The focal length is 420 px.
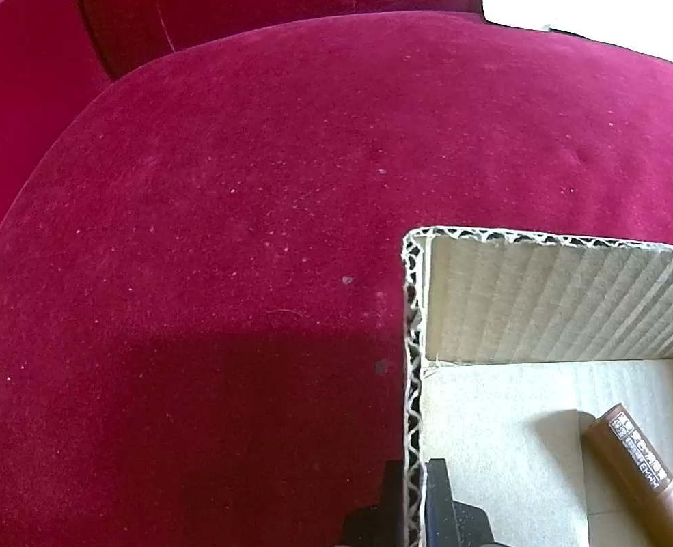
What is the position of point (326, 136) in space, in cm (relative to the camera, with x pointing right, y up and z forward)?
(-0.7, 7.3, 21.6)

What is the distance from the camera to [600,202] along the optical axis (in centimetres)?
16.9

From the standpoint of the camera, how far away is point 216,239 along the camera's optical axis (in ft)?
0.61

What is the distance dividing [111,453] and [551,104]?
0.929 feet

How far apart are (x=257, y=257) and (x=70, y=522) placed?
139mm

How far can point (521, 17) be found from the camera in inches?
10.85

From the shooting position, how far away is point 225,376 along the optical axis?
0.487 ft

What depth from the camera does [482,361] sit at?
0.13 meters

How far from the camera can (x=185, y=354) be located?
6.18 inches

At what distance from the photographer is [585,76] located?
9.07 inches

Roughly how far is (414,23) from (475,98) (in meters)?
0.12

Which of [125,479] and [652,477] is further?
[125,479]

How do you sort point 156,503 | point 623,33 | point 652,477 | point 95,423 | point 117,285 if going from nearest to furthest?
point 652,477
point 156,503
point 95,423
point 117,285
point 623,33

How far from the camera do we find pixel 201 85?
0.28 metres

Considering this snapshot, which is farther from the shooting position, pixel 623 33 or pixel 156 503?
pixel 623 33

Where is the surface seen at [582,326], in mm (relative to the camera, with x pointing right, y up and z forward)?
(72, -13, 108)

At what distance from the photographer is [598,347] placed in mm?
117

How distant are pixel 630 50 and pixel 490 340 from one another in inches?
12.66

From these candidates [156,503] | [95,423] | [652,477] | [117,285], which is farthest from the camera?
[117,285]

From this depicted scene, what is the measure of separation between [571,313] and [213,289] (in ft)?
0.44

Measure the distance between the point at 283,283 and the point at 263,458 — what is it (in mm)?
68

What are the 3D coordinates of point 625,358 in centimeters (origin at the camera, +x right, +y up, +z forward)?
(10.3, -2.7, 12.3)

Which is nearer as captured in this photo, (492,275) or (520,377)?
(492,275)
